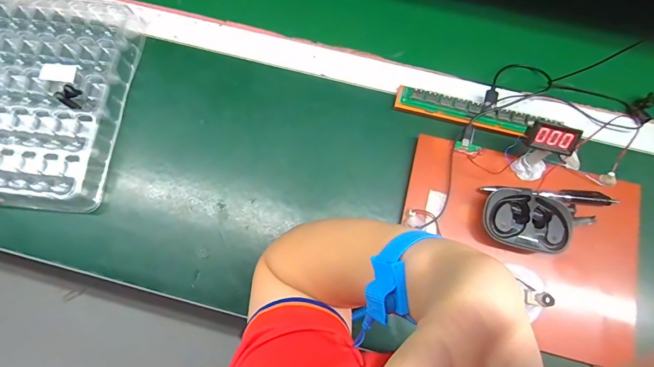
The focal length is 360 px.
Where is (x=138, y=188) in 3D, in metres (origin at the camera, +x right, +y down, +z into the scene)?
(-0.221, 0.006, 0.419)

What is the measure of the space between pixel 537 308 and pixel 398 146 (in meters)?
0.223

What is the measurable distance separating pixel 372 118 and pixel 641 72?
15.05 inches

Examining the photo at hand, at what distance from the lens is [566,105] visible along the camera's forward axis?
437 mm

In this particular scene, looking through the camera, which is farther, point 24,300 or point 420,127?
point 24,300

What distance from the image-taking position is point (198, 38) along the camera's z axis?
461mm

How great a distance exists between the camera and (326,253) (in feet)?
0.868

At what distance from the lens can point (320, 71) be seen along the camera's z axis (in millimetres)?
451

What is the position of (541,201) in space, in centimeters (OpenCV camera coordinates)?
(22.4, 1.9, 37.2)

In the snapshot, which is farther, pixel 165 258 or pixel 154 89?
pixel 154 89

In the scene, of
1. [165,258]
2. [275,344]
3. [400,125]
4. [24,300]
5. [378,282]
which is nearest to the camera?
[378,282]

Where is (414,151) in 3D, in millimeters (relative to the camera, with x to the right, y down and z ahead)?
(103, -37, 419)

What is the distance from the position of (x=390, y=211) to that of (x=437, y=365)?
297mm

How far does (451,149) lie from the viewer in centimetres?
41.0

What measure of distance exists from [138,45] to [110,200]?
20.0cm

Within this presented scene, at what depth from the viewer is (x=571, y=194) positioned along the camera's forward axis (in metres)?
0.391

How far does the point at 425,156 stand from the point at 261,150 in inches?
7.77

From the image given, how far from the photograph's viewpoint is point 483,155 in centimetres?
40.9

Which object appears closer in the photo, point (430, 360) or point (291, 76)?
point (430, 360)

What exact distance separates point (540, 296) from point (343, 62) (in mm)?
344

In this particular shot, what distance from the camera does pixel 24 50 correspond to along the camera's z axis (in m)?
0.432

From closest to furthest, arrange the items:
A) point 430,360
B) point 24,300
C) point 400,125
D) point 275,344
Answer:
point 430,360 → point 275,344 → point 400,125 → point 24,300

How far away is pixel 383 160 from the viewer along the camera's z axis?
0.430 m
